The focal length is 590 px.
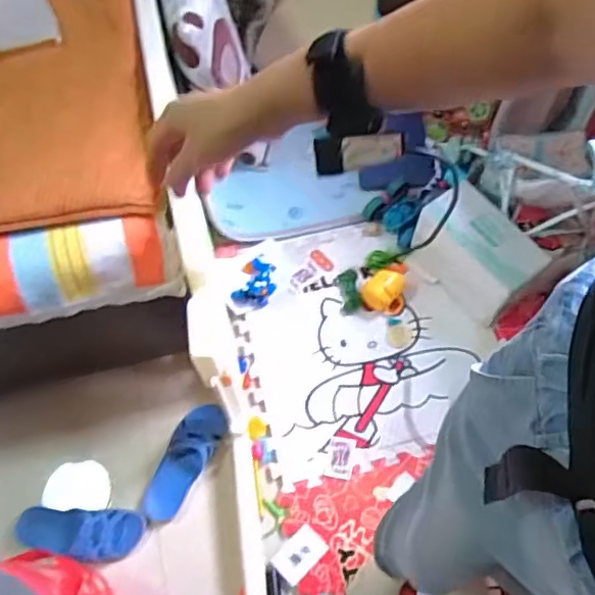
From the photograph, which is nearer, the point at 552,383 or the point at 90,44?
the point at 552,383

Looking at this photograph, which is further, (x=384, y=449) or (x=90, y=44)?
(x=384, y=449)

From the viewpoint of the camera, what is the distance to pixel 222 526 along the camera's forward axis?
1264mm

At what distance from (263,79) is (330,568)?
1.06 m

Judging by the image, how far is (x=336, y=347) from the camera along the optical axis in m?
1.42

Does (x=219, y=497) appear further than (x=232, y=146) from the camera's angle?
Yes

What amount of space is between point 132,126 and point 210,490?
769mm

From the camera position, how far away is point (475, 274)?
127.9 cm

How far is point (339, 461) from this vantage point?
129.2 cm

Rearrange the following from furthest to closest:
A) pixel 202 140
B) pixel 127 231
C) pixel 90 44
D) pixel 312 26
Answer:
pixel 312 26
pixel 90 44
pixel 127 231
pixel 202 140

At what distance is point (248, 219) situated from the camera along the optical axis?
1.58 m

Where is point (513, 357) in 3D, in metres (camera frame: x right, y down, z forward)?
(0.170, 0.047, 0.454)

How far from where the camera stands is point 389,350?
4.615 feet

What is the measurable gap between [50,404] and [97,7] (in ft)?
2.69

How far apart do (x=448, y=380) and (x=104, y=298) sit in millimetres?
788

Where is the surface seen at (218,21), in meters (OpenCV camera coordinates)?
(-0.169, -0.598, 1.310)

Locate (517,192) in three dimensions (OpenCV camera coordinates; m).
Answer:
(0.485, -0.231, 1.278)

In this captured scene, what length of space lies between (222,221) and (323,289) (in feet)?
1.05

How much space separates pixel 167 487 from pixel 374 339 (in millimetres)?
578

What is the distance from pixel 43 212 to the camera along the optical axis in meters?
0.97

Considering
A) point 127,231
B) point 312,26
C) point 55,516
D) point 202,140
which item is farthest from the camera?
point 312,26

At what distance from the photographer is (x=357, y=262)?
150.3 centimetres

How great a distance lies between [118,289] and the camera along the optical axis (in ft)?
3.36
